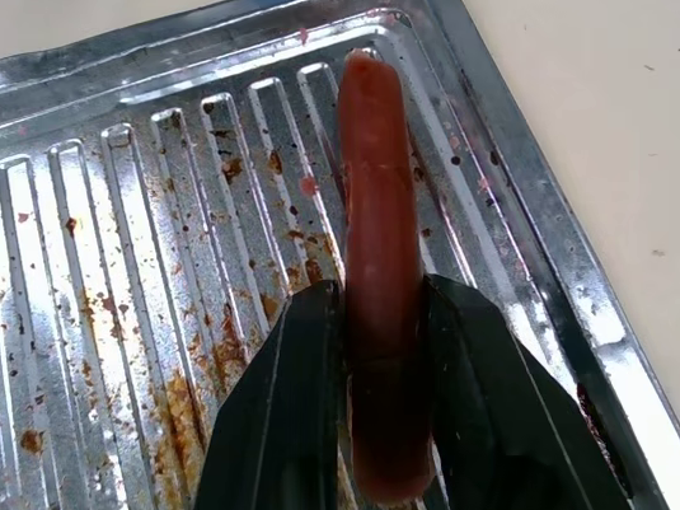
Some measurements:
[request] Looking at this photo, what's the depth of the point at [392, 290]? Roughly is fine.
[reply] Around 9 centimeters.
[request] Camera-wise, the dark red sausage at pixel [378, 177] or the point at [247, 187], which is closer?
[reply] The dark red sausage at pixel [378, 177] is the nearer one.
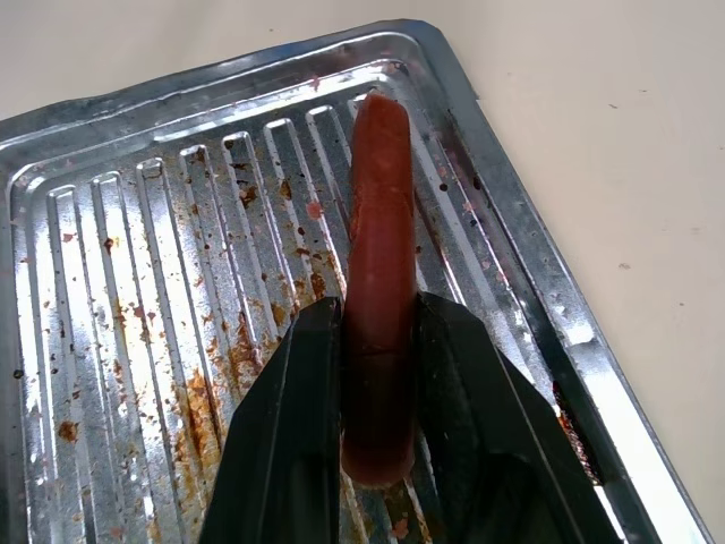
[request] Looking at this photo, what's the depth of the point at [165, 24]? Roughly is fine.
[reply] Around 16 centimeters.
